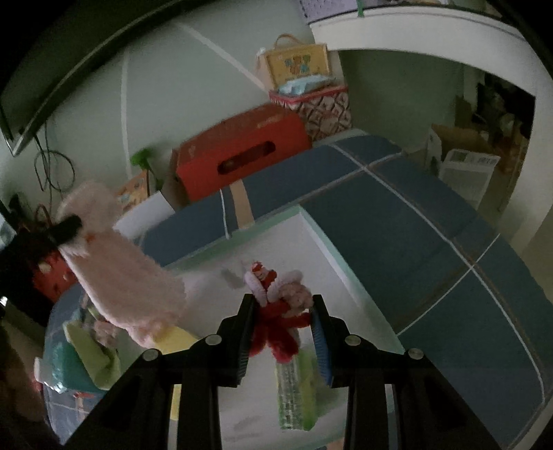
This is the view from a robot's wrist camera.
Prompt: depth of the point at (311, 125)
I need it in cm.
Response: 53.4 cm

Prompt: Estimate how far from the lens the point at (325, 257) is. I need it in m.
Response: 0.227 m

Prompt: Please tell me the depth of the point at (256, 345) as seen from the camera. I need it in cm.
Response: 10.5 cm

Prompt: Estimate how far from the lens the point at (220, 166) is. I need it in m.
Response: 0.465 m

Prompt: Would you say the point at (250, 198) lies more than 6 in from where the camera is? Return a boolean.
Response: true

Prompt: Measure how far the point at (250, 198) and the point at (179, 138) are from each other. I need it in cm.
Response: 48.0 cm

